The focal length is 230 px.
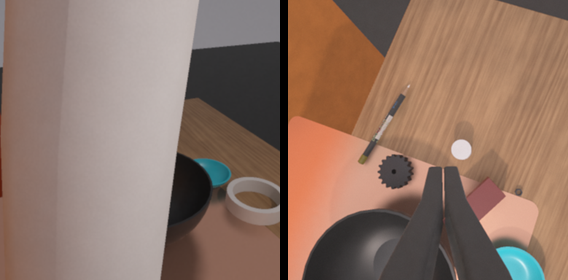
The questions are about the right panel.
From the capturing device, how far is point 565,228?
30.9cm

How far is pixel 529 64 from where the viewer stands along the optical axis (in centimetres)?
34.0

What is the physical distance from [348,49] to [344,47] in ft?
0.063

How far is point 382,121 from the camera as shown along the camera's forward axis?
38.4 cm

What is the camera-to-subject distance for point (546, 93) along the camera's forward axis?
1.084 ft

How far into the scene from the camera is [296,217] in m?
0.401

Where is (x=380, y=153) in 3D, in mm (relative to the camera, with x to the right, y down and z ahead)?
(-76, 22, 379)

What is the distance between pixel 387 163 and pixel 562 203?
0.857 feet

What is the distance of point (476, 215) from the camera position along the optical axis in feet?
0.994

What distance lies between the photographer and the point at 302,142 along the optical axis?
41.3 centimetres

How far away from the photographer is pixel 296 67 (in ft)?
2.181

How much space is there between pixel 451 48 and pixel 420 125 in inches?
5.37

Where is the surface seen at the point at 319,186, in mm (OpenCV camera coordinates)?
(-180, 78, 397)

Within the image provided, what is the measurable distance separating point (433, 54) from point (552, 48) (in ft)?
0.612

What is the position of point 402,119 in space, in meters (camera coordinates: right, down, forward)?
(-0.041, -0.033, 0.377)

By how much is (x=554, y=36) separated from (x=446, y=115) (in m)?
0.205

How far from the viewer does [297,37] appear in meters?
0.630

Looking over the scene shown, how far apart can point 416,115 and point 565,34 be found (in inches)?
10.32
